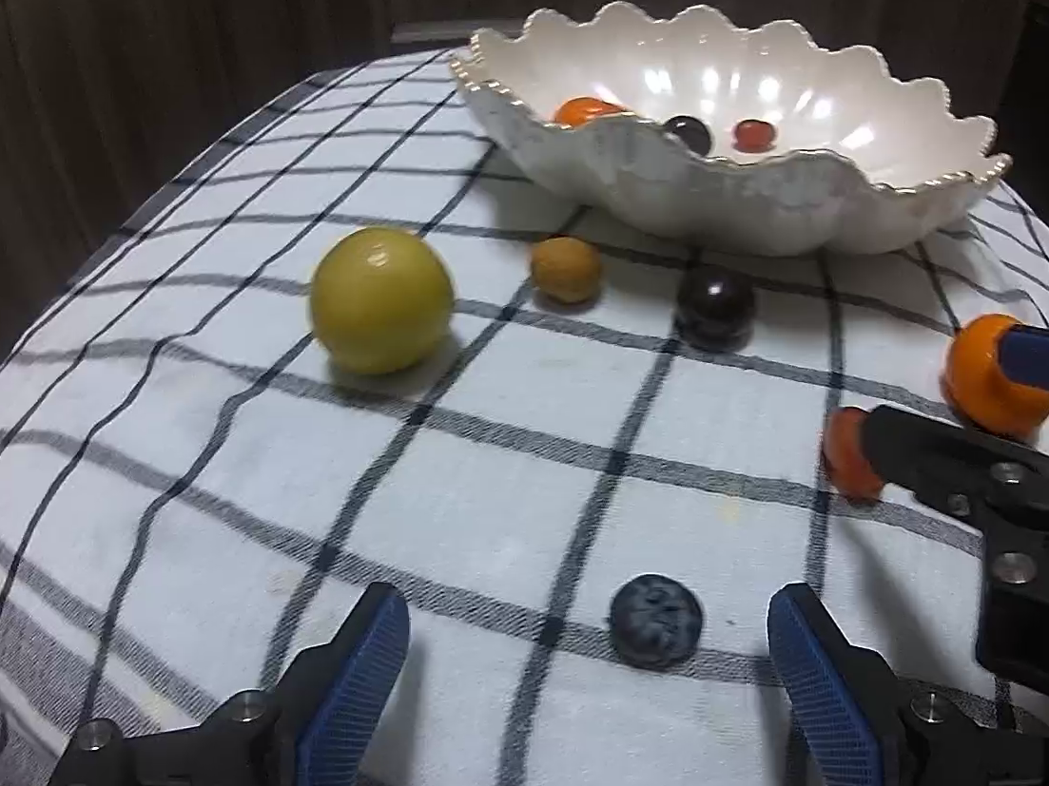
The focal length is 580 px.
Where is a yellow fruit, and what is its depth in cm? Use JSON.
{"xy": [565, 264], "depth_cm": 19.7}
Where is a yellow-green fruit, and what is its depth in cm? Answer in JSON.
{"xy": [380, 295], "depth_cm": 15.6}
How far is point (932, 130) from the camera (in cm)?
25.9
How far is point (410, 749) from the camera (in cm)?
11.2
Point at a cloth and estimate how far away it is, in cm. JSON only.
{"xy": [164, 505], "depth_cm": 14.7}
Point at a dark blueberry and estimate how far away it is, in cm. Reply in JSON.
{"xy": [654, 616], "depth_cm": 12.3}
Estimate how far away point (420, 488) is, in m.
0.158
